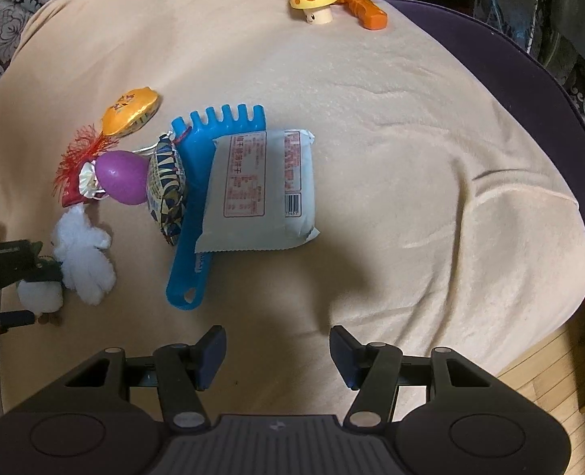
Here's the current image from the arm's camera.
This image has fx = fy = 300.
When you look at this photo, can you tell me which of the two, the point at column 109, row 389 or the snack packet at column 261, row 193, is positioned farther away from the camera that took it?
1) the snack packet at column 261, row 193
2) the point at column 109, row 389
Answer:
1
